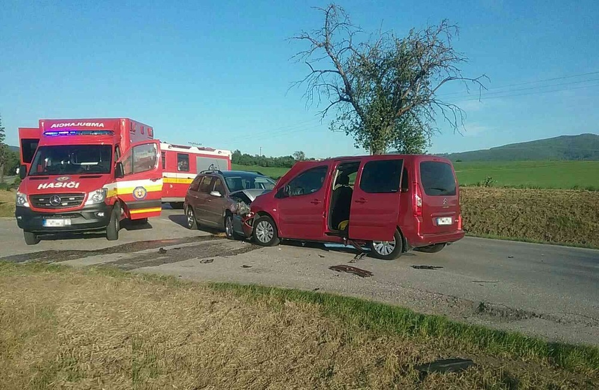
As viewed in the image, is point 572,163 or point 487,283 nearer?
point 487,283

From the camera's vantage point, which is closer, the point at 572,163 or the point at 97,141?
the point at 97,141

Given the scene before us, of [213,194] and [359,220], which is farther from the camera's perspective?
[213,194]

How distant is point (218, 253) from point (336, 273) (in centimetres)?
310

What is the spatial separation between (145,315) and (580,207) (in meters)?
17.4

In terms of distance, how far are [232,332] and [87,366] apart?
51.9 inches

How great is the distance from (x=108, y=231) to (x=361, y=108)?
1669 cm

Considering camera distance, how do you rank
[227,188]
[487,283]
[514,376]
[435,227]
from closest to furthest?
[514,376], [487,283], [435,227], [227,188]

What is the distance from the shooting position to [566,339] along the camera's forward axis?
518 cm

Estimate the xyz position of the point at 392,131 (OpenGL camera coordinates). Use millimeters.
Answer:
(4746, 3272, -25922)

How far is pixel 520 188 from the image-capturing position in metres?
29.3

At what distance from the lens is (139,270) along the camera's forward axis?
8.49m

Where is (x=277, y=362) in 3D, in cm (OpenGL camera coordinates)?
(-18, -139, -421)

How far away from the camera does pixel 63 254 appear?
33.9 feet

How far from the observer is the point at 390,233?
9.33 m

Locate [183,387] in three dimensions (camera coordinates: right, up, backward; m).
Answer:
(-0.88, -1.45, -3.83)

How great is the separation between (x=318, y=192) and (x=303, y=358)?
6.47 meters

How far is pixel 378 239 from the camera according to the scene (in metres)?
9.48

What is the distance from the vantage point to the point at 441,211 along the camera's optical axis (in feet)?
31.3

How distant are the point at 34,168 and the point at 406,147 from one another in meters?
18.8

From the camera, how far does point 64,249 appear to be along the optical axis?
1098 centimetres

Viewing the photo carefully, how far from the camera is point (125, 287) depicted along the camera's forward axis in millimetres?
6520

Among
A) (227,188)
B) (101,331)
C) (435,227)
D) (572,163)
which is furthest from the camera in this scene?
(572,163)
